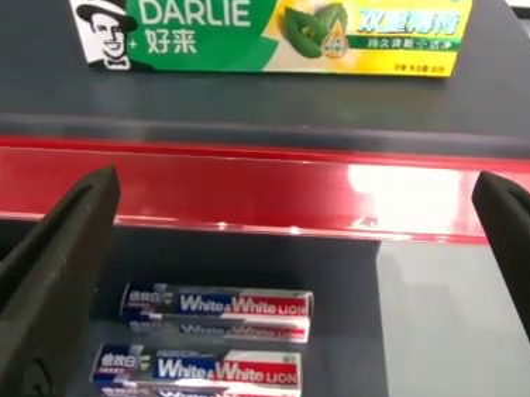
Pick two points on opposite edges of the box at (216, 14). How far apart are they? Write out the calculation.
Real size ≈ 18.2 cm
Edges: (73, 12), (465, 19)
Apparent size = sqrt((465 - 73)^2 + (19 - 12)^2) = 392 px
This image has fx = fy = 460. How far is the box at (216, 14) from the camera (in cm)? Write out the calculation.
Depth = focal length * real size / apparent size = 460 * 18.2 / 392 = 21.4 cm
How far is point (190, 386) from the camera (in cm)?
51.2
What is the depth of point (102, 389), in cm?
51.8
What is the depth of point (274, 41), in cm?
22.0
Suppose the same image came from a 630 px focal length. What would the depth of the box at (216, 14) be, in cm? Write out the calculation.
Depth = focal length * real size / apparent size = 630 * 18.2 / 392 = 29.2 cm
